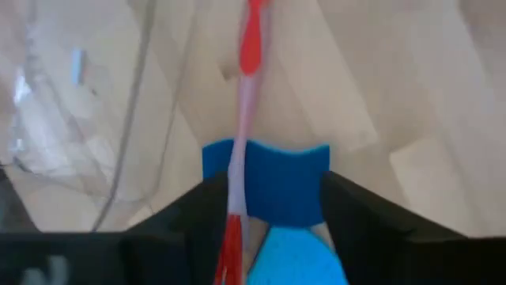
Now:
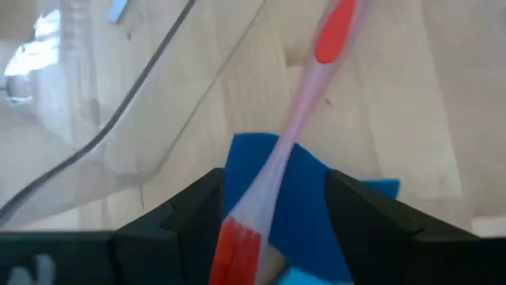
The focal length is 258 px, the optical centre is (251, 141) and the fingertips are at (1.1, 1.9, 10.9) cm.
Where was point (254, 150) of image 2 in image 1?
[219, 155]
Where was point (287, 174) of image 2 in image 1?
[249, 162]
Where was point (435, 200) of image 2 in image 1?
[360, 149]
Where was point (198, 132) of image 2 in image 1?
[175, 150]
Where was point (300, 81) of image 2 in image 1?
[238, 92]
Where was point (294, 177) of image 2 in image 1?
[255, 163]
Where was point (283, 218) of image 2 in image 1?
[256, 194]
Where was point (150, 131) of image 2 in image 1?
[140, 161]
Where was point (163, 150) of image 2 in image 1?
[155, 171]
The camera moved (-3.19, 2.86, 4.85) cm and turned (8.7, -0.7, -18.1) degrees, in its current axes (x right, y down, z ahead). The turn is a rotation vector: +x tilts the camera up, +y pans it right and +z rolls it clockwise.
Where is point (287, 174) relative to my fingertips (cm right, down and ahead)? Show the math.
Match in image 1: (249, 162)
Lens distortion: small
Corrected for the turn = (249, 162) rotated by (-8.7, 0.7, 18.1) degrees = (239, 200)
Disparity in x = 239 - 287 = -48 px
Pixels from centre = 239 - 251 = -12 px
Depth = (focal length × move right - pixels from centre × move ahead) / disparity = (258 × (-3.19) - (-12) × 4.85) / (-48) = (-823.02 - (-58.2)) / (-48) = -764.82 / (-48) = 15.9 cm
Right of the camera = (x - centre x) × depth / focal length = (287 - 251) × 15.9 / 258 = 2.2 cm
Down from the camera = (y - centre y) × depth / focal length = (174 - 141) × 15.9 / 258 = 2.0 cm
Offset = (right, down, depth) - fingertips = (2.2, 2.0, 15.9) - (1.1, 1.9, 10.9) = (1.1, 0.1, 5.0) cm
Would the fingertips close on that exact spot? no
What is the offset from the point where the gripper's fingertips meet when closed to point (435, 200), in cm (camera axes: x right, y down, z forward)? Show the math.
Match in image 1: (360, 149)
Lens distortion: small
Corrected for the turn = (360, 149) rotated by (-8.7, 0.7, 18.1) degrees = (352, 224)
Disparity in x = 352 - 435 = -83 px
Pixels from centre = 352 - 251 = 101 px
Depth = (focal length × move right - pixels from centre × move ahead) / disparity = (258 × (-3.19) - 101 × 4.85) / (-83) = (-823.02 - 489.85) / (-83) = -1312.87 / (-83) = 15.8 cm
Right of the camera = (x - centre x) × depth / focal length = (435 - 251) × 15.8 / 258 = 11.3 cm
Down from the camera = (y - centre y) × depth / focal length = (200 - 141) × 15.8 / 258 = 3.6 cm
Offset = (right, down, depth) - fingertips = (11.3, 3.6, 15.8) - (1.1, 1.9, 10.9) = (10.2, 1.7, 4.9) cm
Would the fingertips close on that exact spot? no
